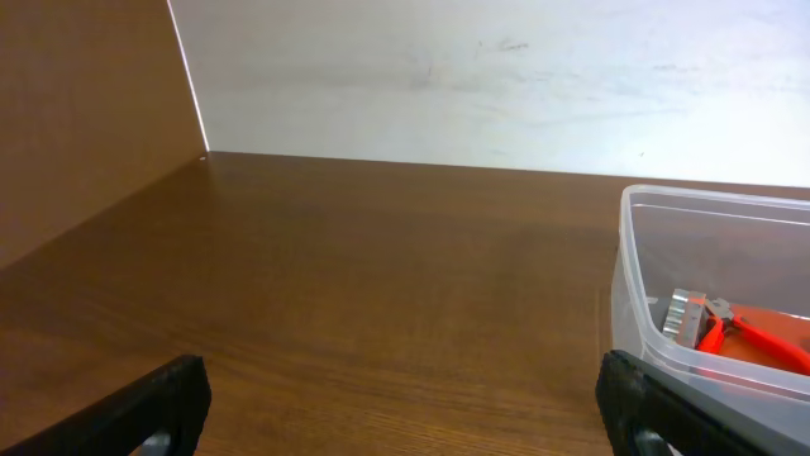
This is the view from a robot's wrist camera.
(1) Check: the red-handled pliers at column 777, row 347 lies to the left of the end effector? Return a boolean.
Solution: False
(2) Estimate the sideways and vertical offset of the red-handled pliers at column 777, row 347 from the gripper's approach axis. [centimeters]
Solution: 25.9 to the right; 12.6 down
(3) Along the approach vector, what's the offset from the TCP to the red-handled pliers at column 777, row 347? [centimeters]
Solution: 14.8
